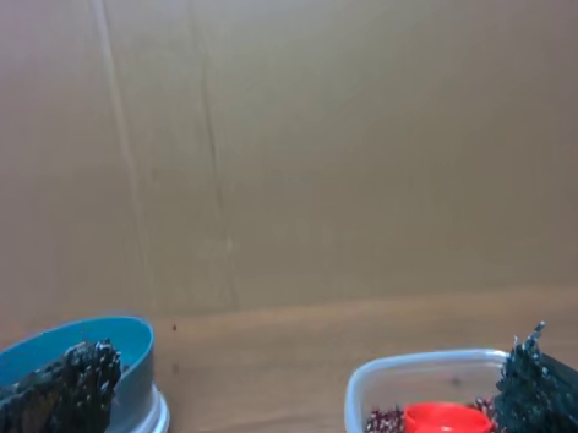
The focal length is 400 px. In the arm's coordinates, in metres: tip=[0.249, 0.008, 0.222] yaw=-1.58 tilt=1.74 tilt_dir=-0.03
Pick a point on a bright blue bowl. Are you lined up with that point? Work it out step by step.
Bright blue bowl: pixel (14, 362)
Going straight down, the gripper lands: below the picture
Gap right in the picture ≈ -0.320 m
Gap up in the picture ≈ 0.259 m
Picture right, in the arm's axes = (cos(yaw), sin(yaw)) = (cos(-1.58), sin(-1.58)) = (-0.009, -1.000)
Picture up, in the arm's axes = (-sin(yaw), cos(yaw)) = (1.000, -0.009)
Move = gap right × picture right + gap up × picture up = -0.320 × (-0.009, -1.000) + 0.259 × (1.000, -0.009) = (0.262, 0.318) m
Goal = tip + move = (0.249, 0.008) + (0.262, 0.318) = (0.511, 0.326) m
Distance to move = √(0.262² + 0.318²) = 0.412 m
Lined up (within 0.02 m)? 0.412 ≥ 0.02, so no
